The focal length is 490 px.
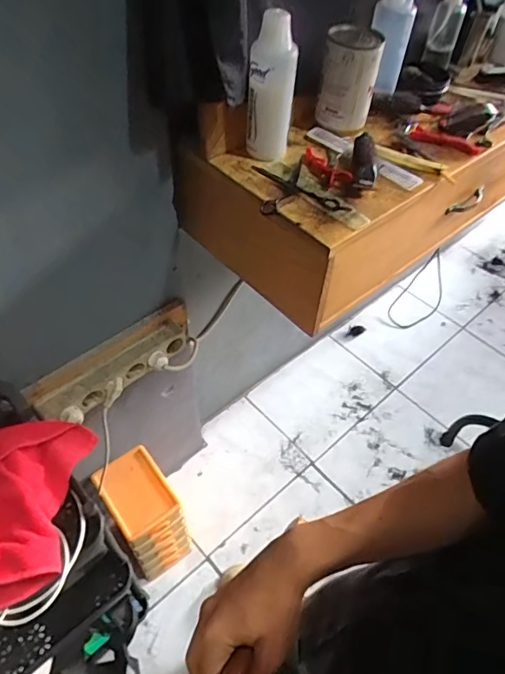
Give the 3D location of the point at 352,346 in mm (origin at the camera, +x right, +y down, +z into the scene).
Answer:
(336, 31, 1649)

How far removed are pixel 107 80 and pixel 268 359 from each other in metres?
0.935

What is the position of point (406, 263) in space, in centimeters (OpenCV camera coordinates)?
(27.0, -12.8, 86.2)

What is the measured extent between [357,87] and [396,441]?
101.5 cm

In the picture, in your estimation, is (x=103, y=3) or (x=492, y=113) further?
(x=492, y=113)

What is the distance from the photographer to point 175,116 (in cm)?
66.5

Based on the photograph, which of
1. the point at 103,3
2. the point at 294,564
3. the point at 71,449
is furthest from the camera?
the point at 71,449

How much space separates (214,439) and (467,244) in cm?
123.5

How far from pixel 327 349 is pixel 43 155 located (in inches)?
44.57

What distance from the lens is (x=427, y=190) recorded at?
0.737 m

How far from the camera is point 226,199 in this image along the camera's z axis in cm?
71.7

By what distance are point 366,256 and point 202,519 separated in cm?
87.0

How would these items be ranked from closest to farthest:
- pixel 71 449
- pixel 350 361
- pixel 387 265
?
pixel 71 449 → pixel 387 265 → pixel 350 361

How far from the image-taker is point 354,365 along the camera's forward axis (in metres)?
1.602

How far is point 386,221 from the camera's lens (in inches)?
26.90

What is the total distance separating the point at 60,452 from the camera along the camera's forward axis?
0.715 m

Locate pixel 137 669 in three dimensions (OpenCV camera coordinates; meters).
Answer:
(-0.242, 0.698, 1.035)

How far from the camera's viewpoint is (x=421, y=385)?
62.17 inches

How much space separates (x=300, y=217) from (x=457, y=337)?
1219 mm

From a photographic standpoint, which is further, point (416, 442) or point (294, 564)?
point (416, 442)

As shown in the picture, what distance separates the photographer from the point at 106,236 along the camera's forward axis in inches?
30.46

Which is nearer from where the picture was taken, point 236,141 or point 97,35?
point 97,35

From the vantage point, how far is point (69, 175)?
2.238 feet
